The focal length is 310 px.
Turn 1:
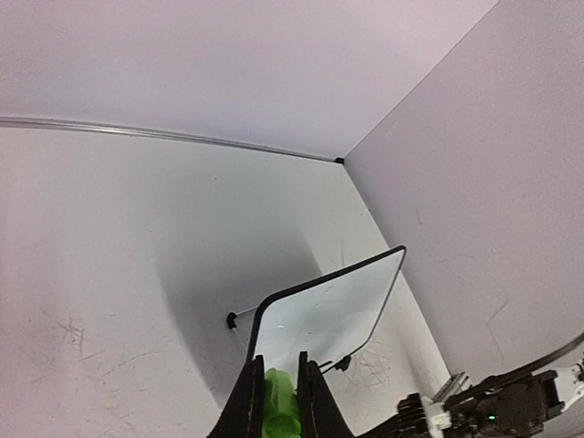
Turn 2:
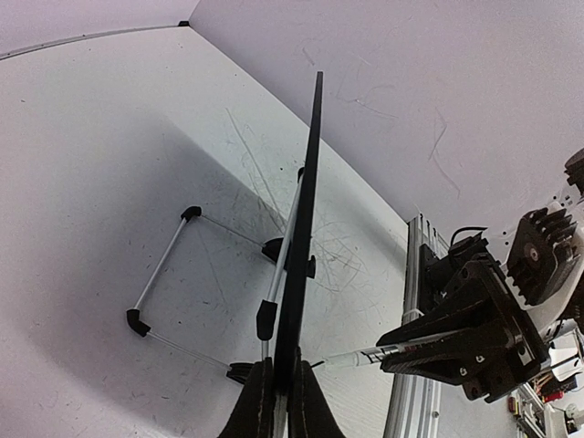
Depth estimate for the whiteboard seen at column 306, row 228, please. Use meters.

I'd say 0.108 metres.

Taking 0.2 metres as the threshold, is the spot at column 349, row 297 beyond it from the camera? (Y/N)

Y

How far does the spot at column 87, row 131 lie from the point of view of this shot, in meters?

Somewhere near 0.304 metres.

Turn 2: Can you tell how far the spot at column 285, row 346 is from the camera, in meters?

It's roughly 0.084 metres from the lens.

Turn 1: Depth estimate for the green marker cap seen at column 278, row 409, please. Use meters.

Roughly 0.066 metres.

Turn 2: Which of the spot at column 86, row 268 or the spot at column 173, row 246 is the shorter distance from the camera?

The spot at column 86, row 268.

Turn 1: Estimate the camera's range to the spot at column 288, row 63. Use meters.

Approximately 0.596 metres.

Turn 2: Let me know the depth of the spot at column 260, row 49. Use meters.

The depth is 0.638 metres.

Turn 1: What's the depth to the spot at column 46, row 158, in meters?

I'd say 0.406 metres.

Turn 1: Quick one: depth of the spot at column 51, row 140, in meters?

The spot at column 51, row 140 sits about 0.427 metres away.

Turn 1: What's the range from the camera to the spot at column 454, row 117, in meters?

I'd say 0.707 metres.

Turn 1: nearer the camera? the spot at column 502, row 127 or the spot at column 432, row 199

The spot at column 502, row 127.

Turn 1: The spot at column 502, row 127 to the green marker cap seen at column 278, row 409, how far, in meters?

Roughly 0.806 metres in a straight line.

